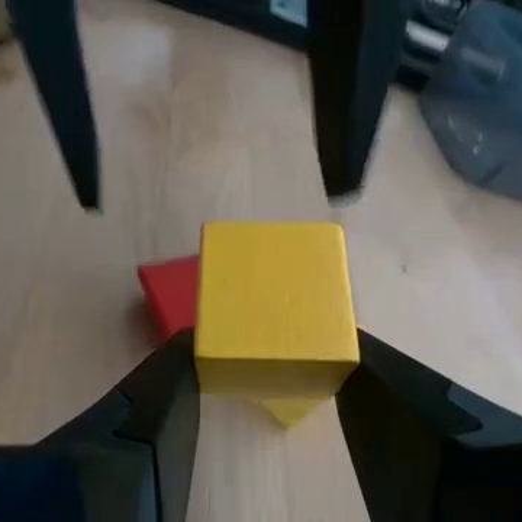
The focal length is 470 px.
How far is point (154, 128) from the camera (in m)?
0.251
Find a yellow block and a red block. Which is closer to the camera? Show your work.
Yellow block: pixel (277, 353), depth ≈ 8.3 cm
Red block: pixel (168, 277), depth ≈ 16.4 cm
Compare the depths: 8.3 < 16.4
Closer: yellow block
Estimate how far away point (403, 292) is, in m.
0.238
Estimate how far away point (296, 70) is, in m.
0.364
